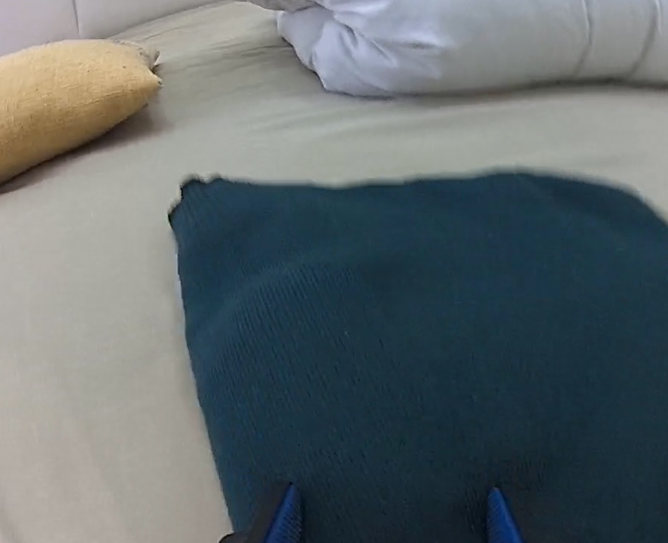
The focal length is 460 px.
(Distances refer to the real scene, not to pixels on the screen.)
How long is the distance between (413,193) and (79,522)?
20.7 centimetres

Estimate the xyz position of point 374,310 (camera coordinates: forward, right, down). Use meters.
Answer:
(0.166, 0.015, 0.014)

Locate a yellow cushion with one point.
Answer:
(1, 132)

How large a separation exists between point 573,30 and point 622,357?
14.04 inches

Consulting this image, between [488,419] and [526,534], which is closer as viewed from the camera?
[526,534]

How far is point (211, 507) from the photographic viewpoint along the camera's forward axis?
0.448 ft

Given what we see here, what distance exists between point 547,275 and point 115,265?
22.3cm

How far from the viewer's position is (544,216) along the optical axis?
0.207 meters

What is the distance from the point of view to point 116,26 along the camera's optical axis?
1.207m

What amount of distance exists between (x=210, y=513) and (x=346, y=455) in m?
0.052

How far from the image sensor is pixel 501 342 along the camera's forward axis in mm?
155

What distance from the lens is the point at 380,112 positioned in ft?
1.231

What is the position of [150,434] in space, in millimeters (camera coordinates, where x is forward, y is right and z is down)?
(160, -72, 58)

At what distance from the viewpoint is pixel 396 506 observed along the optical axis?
11.7cm

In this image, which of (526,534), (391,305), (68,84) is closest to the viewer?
(526,534)

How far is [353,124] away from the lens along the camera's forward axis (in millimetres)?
359

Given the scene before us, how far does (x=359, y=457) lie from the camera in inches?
5.06

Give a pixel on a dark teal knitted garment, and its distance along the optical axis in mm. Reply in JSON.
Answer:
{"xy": [468, 343], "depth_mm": 155}

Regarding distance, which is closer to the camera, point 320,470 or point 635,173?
point 320,470
